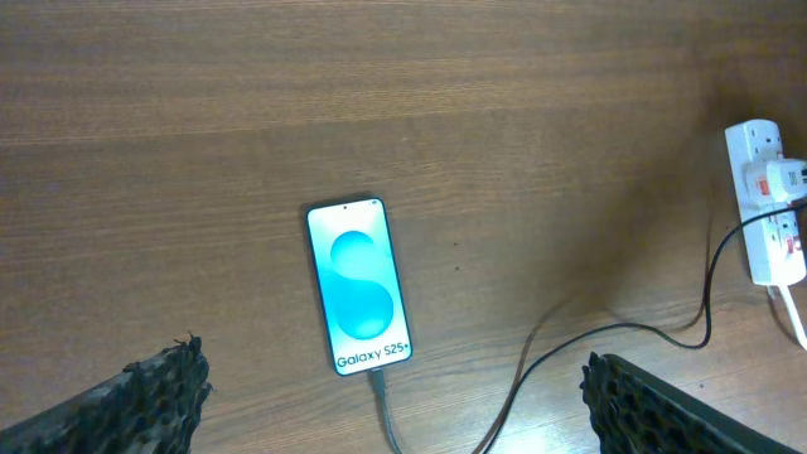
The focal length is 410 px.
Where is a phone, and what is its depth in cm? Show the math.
Position in the image: (348, 226)
Opposite edges: (342, 203), (375, 367)
Size in pixels = √((375 - 342)² + (367 - 203)²) = 167 px
Actual size ≈ 15.7 cm
Distance from the camera = focal length × actual size / size in pixels = 410 × 15.7 / 167 = 38.5 cm
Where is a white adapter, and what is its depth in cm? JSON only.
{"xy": [769, 175], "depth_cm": 46.9}
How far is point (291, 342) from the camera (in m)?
0.373
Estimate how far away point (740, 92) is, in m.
0.538
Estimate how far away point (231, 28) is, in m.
0.385
